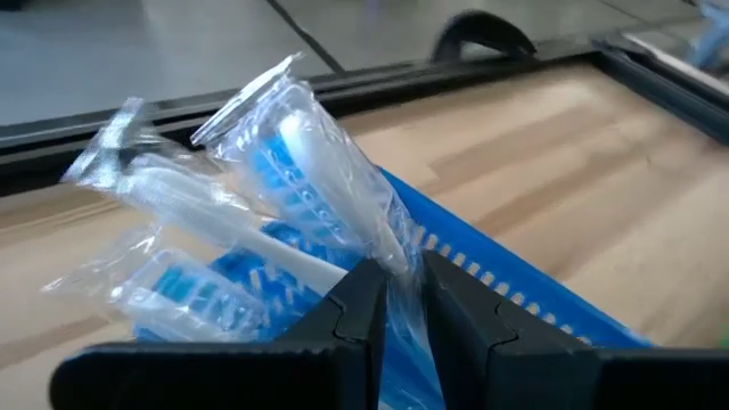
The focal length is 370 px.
Prompt: How far is the surface at (x=256, y=253) from where the picture was taken?
Options: 425 millimetres | 852 millimetres | 213 millimetres | 106 millimetres
Response: 106 millimetres

Prompt: So how far is the surface at (x=310, y=43) from the surface at (x=368, y=41)?
Options: 177 millimetres | 370 millimetres
Response: 370 millimetres

Prompt: does the surface at (x=310, y=43) sit closer to the lens than the surface at (x=649, y=246) does
Options: No | Yes
Response: No

Prompt: what is distance of the surface at (x=256, y=59) to the camera
Options: 1058 millimetres | 1970 millimetres
Response: 1970 millimetres

Prompt: Range to the surface at (x=368, y=41)?
Options: 6619 millimetres | 3891 millimetres | 2288 millimetres | 1345 millimetres
Response: 2288 millimetres

